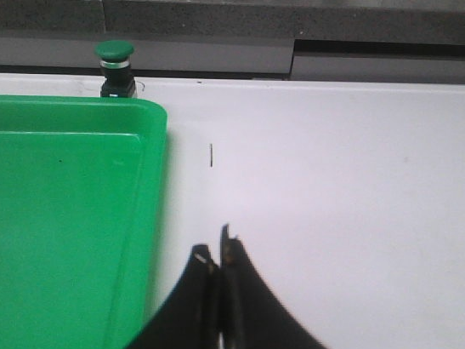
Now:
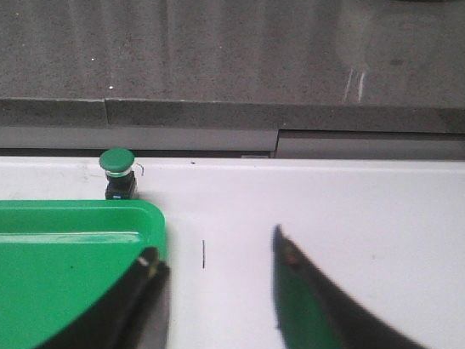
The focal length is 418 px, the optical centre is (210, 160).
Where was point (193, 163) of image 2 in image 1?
[199, 82]
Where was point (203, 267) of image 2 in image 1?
[211, 166]
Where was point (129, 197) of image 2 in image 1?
[127, 96]
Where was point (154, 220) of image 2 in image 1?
[155, 115]
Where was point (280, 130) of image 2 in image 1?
[295, 42]
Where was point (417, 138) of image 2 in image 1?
[446, 57]
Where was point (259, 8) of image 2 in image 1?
out of view
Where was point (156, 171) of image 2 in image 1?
[159, 88]
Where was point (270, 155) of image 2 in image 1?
[284, 78]
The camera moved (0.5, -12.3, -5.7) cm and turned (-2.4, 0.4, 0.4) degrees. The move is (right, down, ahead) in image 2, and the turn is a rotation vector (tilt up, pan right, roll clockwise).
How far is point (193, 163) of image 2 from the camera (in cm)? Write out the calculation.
Same point in image 1: (199, 82)
Lens distortion: small
Corrected for the turn = (199, 82) rotated by (2.4, -0.4, -0.4) degrees = (195, 64)
Disparity in y = 64 - 163 = -99 px
Pixels from centre = 64 - 160 = -96 px
Depth = (focal length · move down - pixels from centre · move ahead) / disparity = (418 · (-12.3) - (-96) · (-5.7)) / (-99) = (-5141.4 - 547.2) / (-99) = -5688.6 / (-99) = 57.5 cm
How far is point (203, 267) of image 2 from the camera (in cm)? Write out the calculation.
Same point in image 1: (211, 166)
Lens distortion: small
Corrected for the turn = (211, 166) rotated by (2.4, -0.4, -0.4) degrees = (208, 148)
Disparity in y = 148 - 267 = -119 px
Pixels from centre = 148 - 160 = -12 px
Depth = (focal length · move down - pixels from centre · move ahead) / disparity = (418 · (-12.3) - (-12) · (-5.7)) / (-119) = (-5141.4 - 68.4) / (-119) = -5209.8 / (-119) = 43.8 cm
